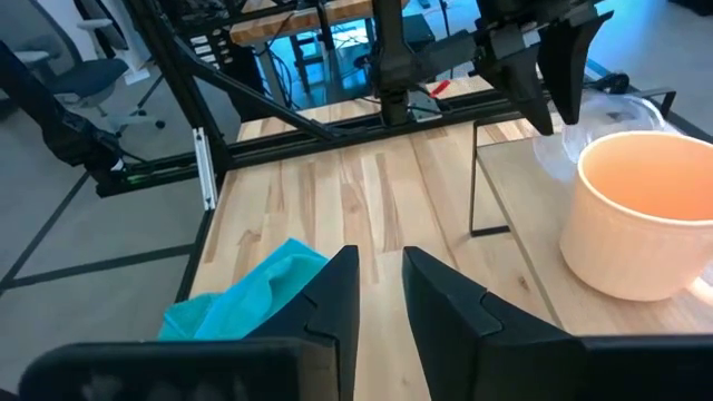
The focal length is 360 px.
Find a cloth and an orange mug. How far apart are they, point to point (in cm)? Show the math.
Cloth: pixel (216, 316), depth ≈ 44.3 cm
Orange mug: pixel (637, 234), depth ≈ 20.7 cm
Gap across the image ≈ 35.5 cm
Depth gap = 44.3 - 20.7 = 23.6 cm
Total distance = √(gap across the image² + depth gap²) = √(35.5² + 23.6²) = 42.6 cm
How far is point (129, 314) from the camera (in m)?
1.596
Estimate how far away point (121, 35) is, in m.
3.381
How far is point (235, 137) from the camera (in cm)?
81.2
